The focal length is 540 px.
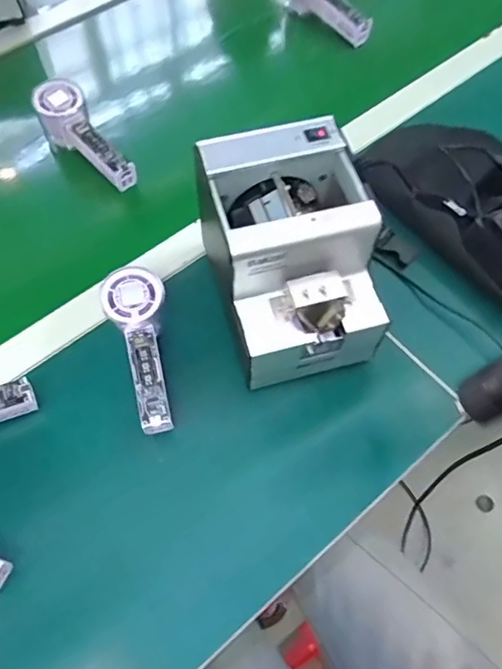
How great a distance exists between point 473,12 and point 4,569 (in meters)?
1.901

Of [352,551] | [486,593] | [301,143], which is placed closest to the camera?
[301,143]

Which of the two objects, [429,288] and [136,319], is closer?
[136,319]

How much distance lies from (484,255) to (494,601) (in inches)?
39.05

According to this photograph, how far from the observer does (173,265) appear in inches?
22.67

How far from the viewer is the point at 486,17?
1.619 m

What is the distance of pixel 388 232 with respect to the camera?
59.2 centimetres

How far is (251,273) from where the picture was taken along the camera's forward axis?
432mm

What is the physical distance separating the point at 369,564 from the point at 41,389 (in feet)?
1.327

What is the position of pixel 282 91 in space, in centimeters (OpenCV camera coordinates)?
(9.9, -77.0, 171.7)

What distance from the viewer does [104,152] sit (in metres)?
0.615

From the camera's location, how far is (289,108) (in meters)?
1.757

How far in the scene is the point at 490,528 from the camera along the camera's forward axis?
1216 millimetres

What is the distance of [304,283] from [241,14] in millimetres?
1419

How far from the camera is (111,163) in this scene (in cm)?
61.3

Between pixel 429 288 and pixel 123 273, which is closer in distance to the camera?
pixel 123 273

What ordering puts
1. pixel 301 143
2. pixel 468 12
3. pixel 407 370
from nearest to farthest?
1. pixel 301 143
2. pixel 407 370
3. pixel 468 12

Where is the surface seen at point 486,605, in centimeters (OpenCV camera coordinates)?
(53.4, 61.6, 121.6)

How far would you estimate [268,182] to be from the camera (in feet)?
1.554

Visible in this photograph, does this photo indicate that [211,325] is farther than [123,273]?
Yes

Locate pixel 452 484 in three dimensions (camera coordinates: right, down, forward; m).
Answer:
(0.467, 0.348, 1.247)

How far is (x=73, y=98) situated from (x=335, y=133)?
346mm

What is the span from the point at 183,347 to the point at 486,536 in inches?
39.07
